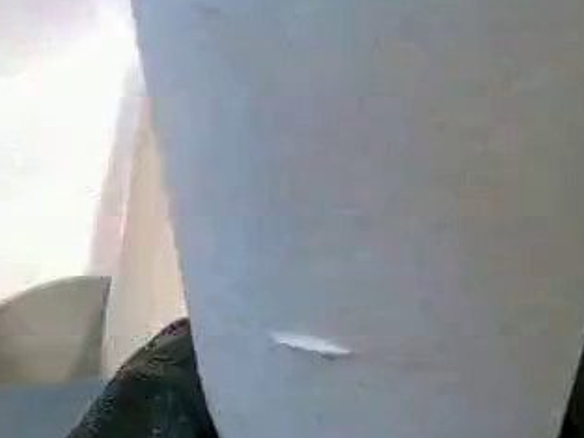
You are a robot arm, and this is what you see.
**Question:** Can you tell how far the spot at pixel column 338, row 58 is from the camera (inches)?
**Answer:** 2.1 in

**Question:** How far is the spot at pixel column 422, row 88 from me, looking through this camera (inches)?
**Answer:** 2.1 in

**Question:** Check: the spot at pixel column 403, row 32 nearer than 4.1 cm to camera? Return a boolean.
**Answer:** false

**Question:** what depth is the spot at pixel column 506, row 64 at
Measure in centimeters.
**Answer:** 5.2 cm

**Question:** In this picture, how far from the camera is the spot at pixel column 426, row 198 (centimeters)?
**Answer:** 5.8 cm

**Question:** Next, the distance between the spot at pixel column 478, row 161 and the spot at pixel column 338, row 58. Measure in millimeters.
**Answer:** 13 mm

